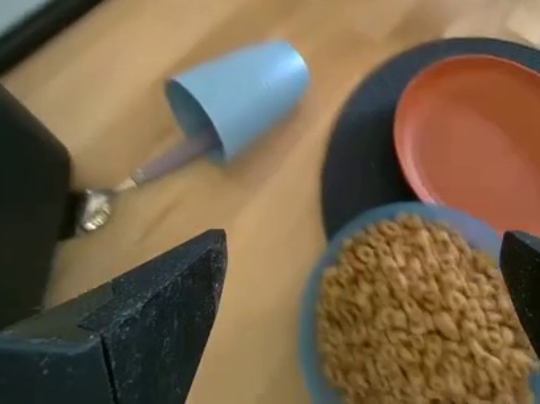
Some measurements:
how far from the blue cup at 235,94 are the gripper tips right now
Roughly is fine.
24 centimetres
